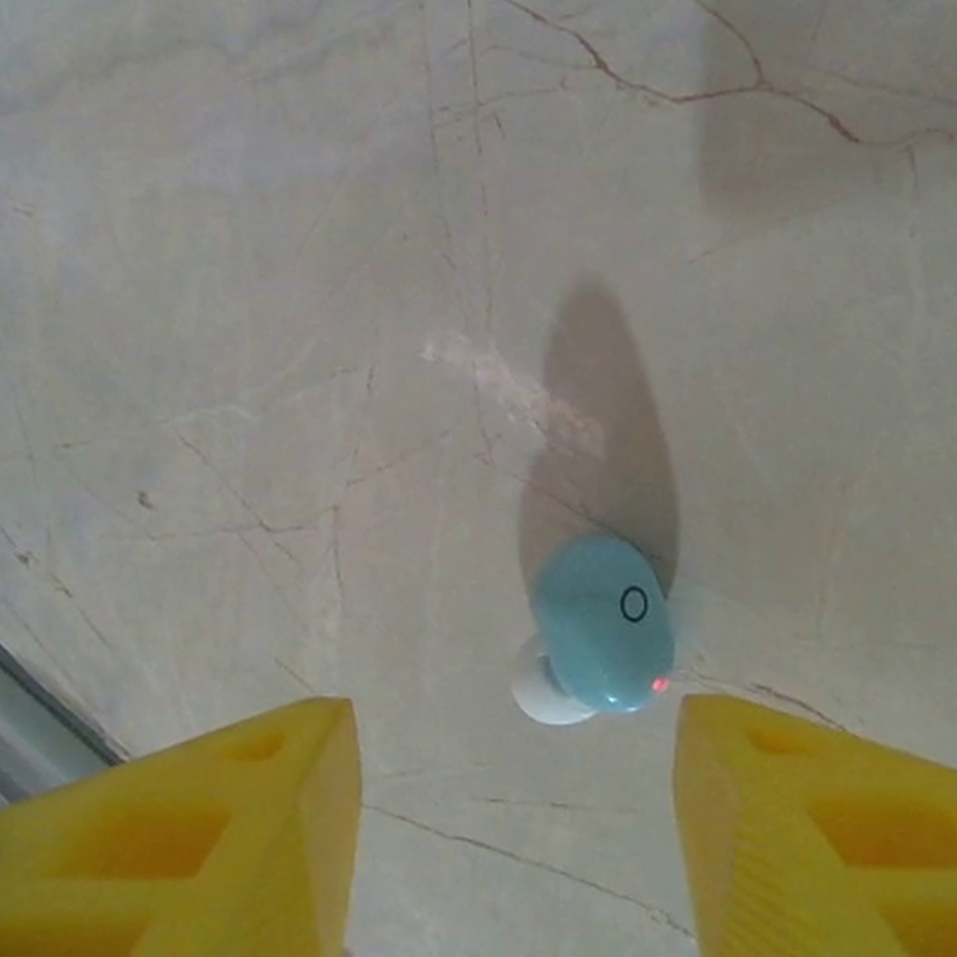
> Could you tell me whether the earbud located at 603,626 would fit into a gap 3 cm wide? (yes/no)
Yes.
